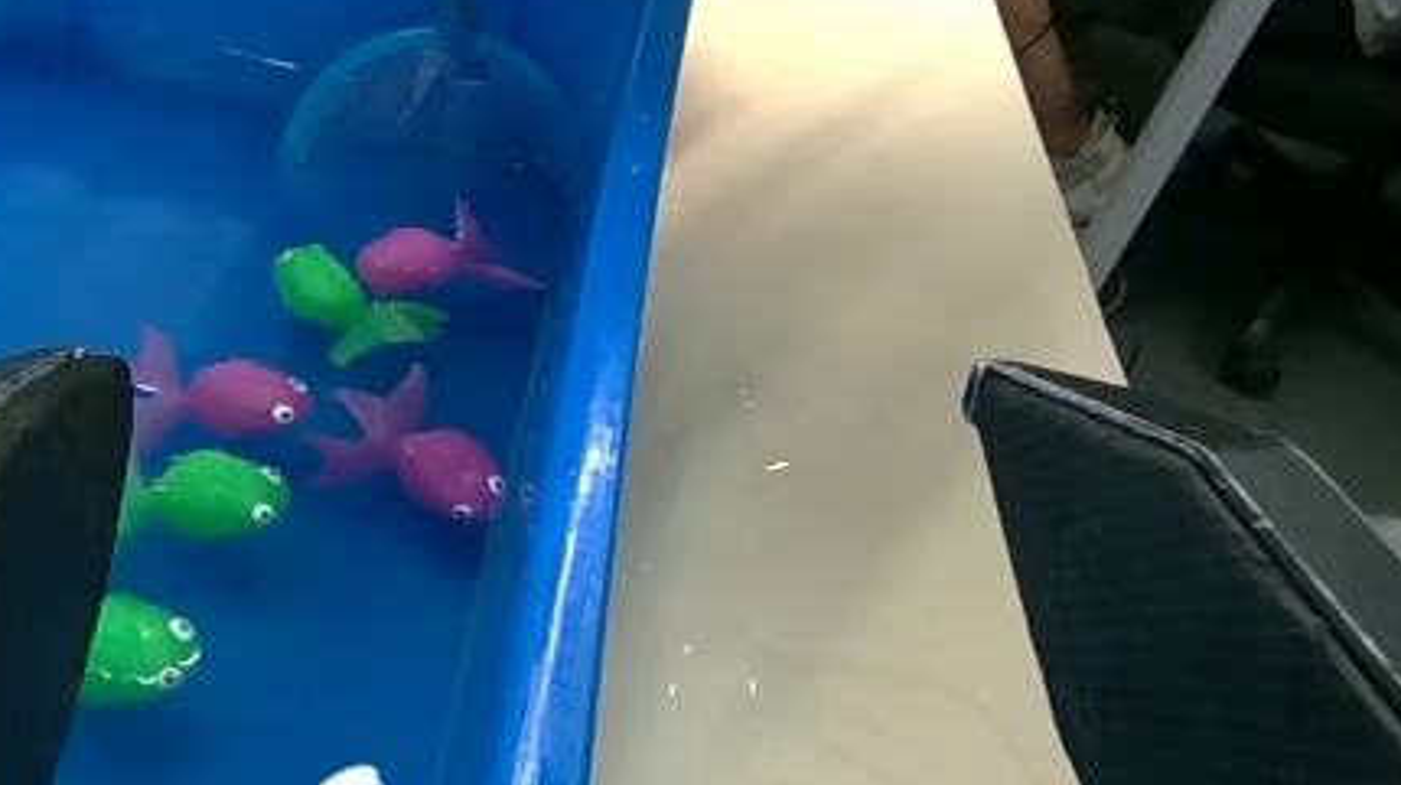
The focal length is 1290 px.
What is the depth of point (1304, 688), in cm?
6.2
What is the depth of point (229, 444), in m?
0.24
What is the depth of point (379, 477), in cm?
24.4
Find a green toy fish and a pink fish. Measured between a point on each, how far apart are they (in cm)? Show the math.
Green toy fish: pixel (314, 285), depth ≈ 26.5 cm
Pink fish: pixel (444, 467), depth ≈ 23.7 cm
Gap in the image plane ≈ 4.5 cm
Depth gap = 26.5 − 23.7 = 2.8 cm
Total distance = √(gap in the image plane² + depth gap²) = √(4.5² + 2.8²) = 5.3 cm
